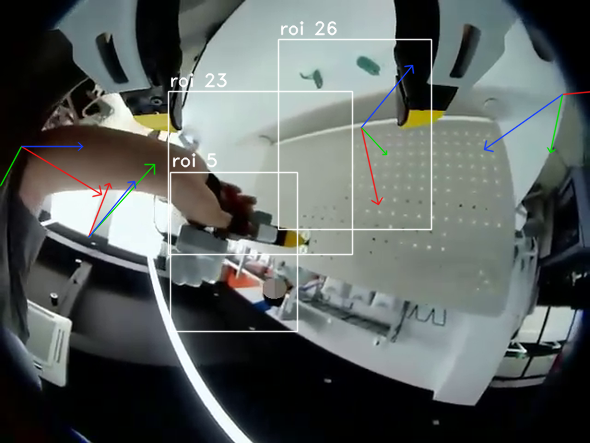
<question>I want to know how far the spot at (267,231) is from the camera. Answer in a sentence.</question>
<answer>The distance from the camera to the spot at (267,231) is 0.8ft.</answer>
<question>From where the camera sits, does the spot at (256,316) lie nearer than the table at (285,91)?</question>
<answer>No.</answer>
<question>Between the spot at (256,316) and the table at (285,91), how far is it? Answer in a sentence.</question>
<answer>The real-world distance between the table at (285,91) and the spot at (256,316) is approximately 12.7ft.</answer>
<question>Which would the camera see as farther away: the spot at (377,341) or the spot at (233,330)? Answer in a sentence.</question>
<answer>Out of the spot at (377,341) and the spot at (233,330), the one further from the camera is the spot at (233,330).</answer>
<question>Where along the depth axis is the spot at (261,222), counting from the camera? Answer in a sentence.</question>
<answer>The spot at (261,222) has a depth from the camera of 0.8ft.</answer>
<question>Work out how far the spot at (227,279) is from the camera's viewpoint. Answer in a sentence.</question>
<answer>From the lens, the spot at (227,279) is about 15.7ft away.</answer>
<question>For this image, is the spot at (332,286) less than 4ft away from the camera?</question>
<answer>No.</answer>
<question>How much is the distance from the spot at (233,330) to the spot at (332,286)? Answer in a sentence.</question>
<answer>The distance from the spot at (233,330) to the spot at (332,286) is 6.2ft.</answer>
